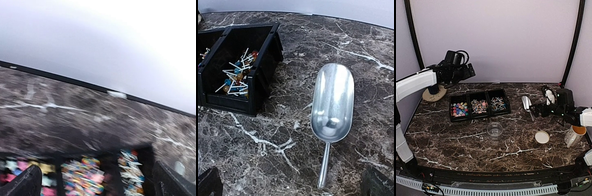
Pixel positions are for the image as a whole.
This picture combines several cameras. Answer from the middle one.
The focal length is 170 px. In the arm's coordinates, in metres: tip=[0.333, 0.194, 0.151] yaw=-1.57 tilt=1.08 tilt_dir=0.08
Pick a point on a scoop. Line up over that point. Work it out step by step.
Scoop: pixel (333, 101)
Where the gripper would land: (308, 190)
Offset right in the image ≈ 0.044 m
Offset up in the image ≈ 0.112 m
Image right, in the arm's axes = (cos(yaw), sin(yaw)) = (cos(-1.57), sin(-1.57)) = (0.001, -1.000)
Image up, in the arm's axes = (-sin(yaw), cos(yaw)) = (1.000, 0.001)
Move = offset right * image right + offset up * image up = 0.044 * (0.001, -1.000) + 0.112 * (1.000, 0.001) = (0.112, -0.044) m
Goal = tip + move = (0.333, 0.194) + (0.112, -0.044) = (0.445, 0.150) m
Length of the move = sqrt(0.112^2 + (-0.044)^2) = 0.120 m
Lined up already (within 0.02 m)? 0.120 >= 0.02, so no
